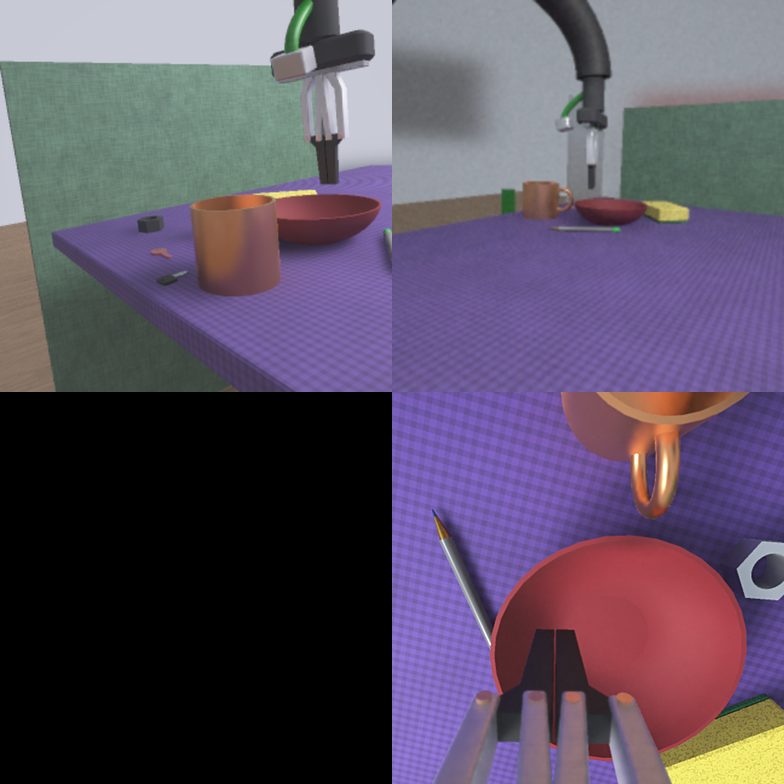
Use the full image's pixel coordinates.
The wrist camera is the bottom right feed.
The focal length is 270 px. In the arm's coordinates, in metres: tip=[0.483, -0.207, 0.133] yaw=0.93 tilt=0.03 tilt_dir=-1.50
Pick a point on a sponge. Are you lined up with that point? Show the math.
Sponge: at (744, 749)
Spot straight below the gripper: (557, 595)
Error right in the picture: about 0.144 m
Error up in the picture: about -0.111 m
Picture right, in the arm's axes = (cos(yaw), sin(yaw)) = (cos(0.93), sin(0.93)) = (0.598, 0.802)
Picture up, in the arm's axes = (-sin(yaw), cos(yaw)) = (-0.802, 0.598)
Move = error right * picture right + error up * picture up = 0.144 * (0.598, 0.802) + (-0.111) * (-0.802, 0.598) = (0.175, 0.049) m
Target = tip + move = (0.483, -0.207) + (0.175, 0.049) = (0.658, -0.158) m
Distance to move = sqrt(0.175^2 + 0.049^2) = 0.182 m
Lined up (within 0.02 m)? 0.182 >= 0.02, so no
